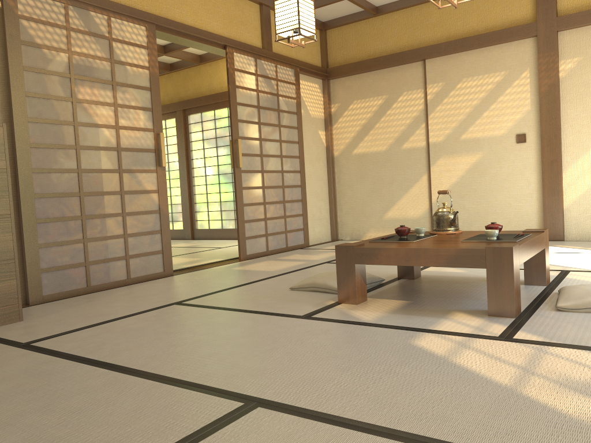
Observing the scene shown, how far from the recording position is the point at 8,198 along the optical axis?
9.97 feet

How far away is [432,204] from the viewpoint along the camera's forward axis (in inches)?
251

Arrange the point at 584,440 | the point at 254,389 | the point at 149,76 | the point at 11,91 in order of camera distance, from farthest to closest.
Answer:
the point at 149,76
the point at 11,91
the point at 254,389
the point at 584,440

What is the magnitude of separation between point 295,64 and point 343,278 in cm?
410

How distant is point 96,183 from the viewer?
4063mm

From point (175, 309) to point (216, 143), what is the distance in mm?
5557

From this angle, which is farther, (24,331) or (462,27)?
(462,27)

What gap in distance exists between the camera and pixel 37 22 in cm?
369

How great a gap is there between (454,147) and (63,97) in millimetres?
4328

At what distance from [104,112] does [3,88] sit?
0.74m

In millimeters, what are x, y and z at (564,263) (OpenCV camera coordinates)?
(2115, 329, 4029)

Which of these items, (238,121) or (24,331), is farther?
(238,121)

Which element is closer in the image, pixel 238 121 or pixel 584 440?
pixel 584 440

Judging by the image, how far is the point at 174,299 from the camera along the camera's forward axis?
138 inches

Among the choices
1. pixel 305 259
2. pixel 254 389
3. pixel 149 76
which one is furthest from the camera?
pixel 305 259

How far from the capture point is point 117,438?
1461 millimetres

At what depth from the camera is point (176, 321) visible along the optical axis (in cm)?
286

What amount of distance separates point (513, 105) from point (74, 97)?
4.53 metres

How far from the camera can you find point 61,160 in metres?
3.83

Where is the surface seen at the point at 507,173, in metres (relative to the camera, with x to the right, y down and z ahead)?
(2.41, -0.54, 5.84)

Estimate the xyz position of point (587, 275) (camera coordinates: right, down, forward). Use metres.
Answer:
(1.98, 0.37, 3.47)

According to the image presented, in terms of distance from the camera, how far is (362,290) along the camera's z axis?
305cm

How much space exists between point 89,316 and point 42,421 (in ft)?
5.11
